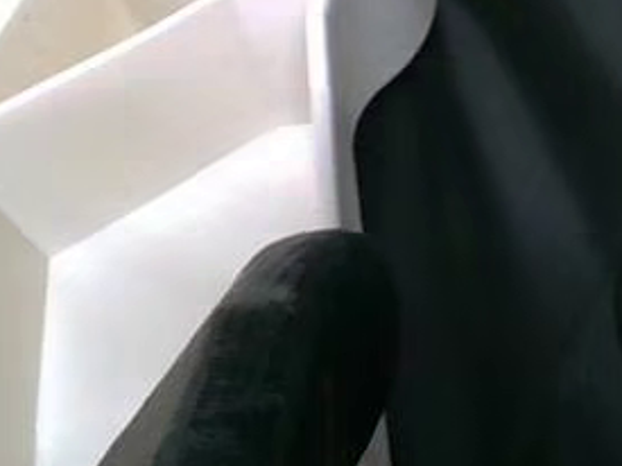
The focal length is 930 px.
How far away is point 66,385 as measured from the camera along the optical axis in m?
0.149

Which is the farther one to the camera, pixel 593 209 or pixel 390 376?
pixel 593 209

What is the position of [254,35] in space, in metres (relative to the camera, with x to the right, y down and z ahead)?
(-0.009, -0.031, 0.147)

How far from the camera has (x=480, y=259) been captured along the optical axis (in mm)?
146

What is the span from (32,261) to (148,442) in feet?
0.324

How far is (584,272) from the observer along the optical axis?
0.140 metres

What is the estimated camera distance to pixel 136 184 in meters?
0.160

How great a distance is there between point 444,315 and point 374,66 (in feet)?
0.152

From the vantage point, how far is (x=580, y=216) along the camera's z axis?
5.74 inches

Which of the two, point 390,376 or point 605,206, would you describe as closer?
point 390,376

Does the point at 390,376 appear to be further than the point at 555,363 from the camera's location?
No

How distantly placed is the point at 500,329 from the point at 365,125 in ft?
0.159

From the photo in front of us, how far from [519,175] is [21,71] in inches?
3.27

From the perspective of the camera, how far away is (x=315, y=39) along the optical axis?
0.137 metres

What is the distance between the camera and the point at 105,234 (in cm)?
16.3

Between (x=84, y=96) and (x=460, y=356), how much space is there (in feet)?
0.228

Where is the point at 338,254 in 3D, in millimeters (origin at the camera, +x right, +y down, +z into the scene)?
(3, 2, 94)

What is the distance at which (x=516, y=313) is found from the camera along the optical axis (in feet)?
0.459

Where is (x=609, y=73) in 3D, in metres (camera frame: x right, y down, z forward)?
(0.052, -0.028, 0.157)

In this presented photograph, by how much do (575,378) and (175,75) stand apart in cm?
7.7

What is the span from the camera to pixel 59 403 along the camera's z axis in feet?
0.485
